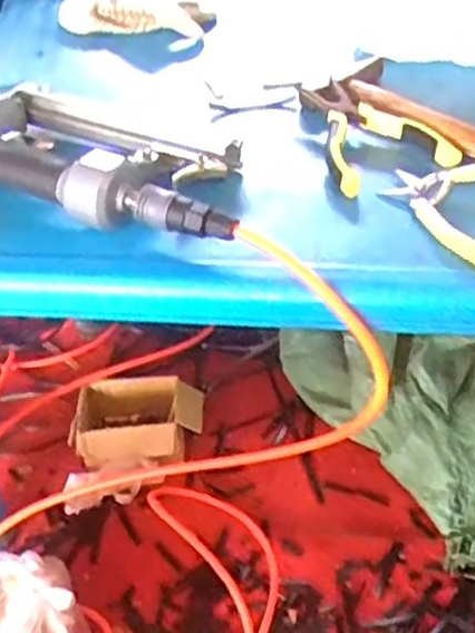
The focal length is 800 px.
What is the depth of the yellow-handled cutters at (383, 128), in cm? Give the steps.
Opposite edges: (337, 187), (460, 148)
True size ≈ 10.7 cm
Size in the image = √((460 − 337)² + (187 − 148)²) = 129 px
Distance from the camera = focal length × true size / size in the image = 800 × 10.7 / 129 = 66.4 cm
